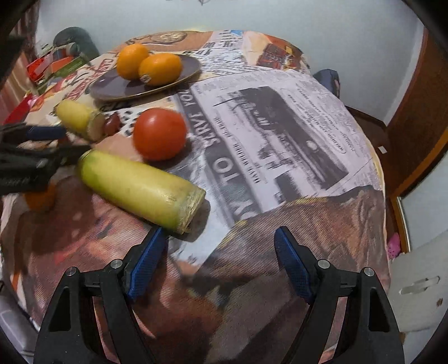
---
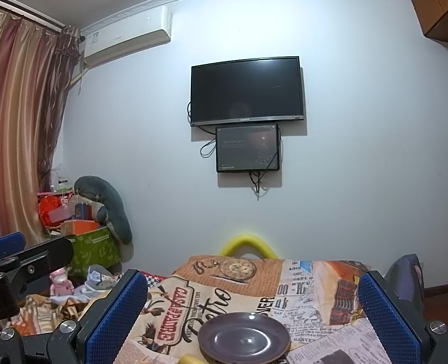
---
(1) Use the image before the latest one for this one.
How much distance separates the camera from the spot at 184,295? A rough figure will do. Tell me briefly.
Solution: The spot at 184,295 sits about 9cm away.
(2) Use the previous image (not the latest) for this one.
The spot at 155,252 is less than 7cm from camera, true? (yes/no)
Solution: No.
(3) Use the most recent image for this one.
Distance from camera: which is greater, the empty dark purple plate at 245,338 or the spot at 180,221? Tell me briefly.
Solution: The spot at 180,221 is farther.
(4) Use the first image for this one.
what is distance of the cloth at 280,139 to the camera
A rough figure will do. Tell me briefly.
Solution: Estimated at 17cm.
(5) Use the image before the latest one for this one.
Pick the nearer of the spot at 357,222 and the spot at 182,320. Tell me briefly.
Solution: That would be the spot at 182,320.
